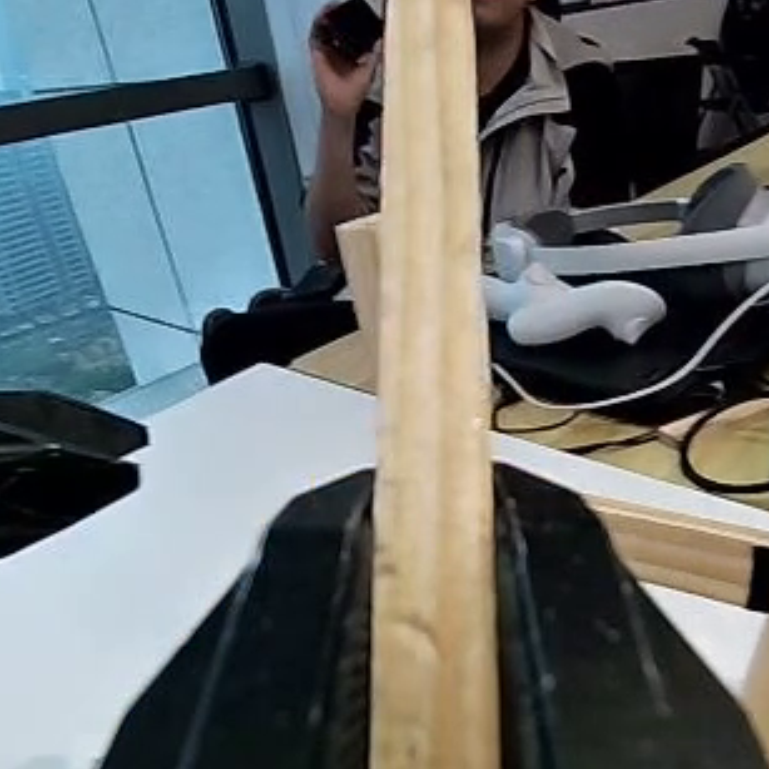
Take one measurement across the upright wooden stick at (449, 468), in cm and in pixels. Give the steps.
True size ≈ 1.2 cm
Edges: (376, 468), (492, 468)
Size in pixels = 492 - 376 = 116 px
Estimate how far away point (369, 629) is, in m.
0.069
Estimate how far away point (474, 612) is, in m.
0.071
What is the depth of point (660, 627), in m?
0.065
